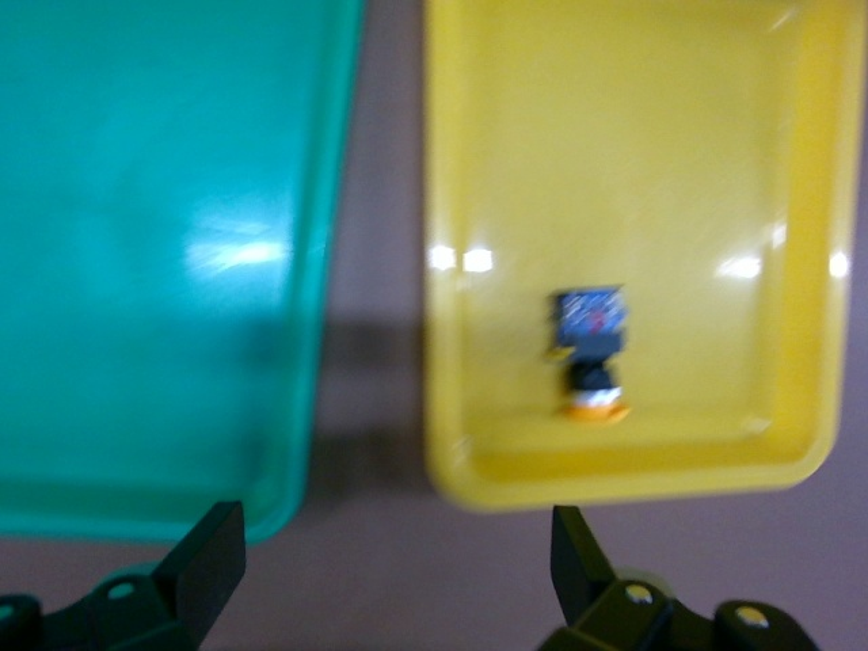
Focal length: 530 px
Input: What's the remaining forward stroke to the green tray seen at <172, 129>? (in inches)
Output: 5.3 in
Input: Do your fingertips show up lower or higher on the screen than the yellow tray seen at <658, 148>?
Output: lower
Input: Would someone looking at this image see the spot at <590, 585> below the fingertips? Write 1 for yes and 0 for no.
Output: 1
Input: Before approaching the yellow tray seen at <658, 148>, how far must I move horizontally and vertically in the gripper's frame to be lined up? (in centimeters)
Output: right by 15.1 cm / up by 15.2 cm
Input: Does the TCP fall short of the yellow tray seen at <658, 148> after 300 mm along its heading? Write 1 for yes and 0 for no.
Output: 0
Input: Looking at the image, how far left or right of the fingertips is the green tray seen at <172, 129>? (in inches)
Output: left by 5.1 in
